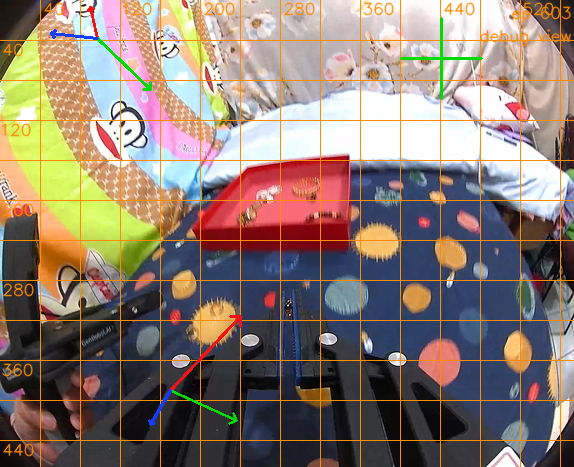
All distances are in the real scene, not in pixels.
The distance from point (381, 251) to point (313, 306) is 11.6 centimetres.
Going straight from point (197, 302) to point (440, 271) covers 31.7 centimetres.
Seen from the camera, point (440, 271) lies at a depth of 22.3 centimetres.
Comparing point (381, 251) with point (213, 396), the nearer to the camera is point (213, 396).
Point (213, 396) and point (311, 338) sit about 4.5 centimetres from each other.
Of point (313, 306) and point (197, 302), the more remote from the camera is point (197, 302).
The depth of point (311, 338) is 8.3 centimetres.
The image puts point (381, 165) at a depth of 42.5 centimetres.
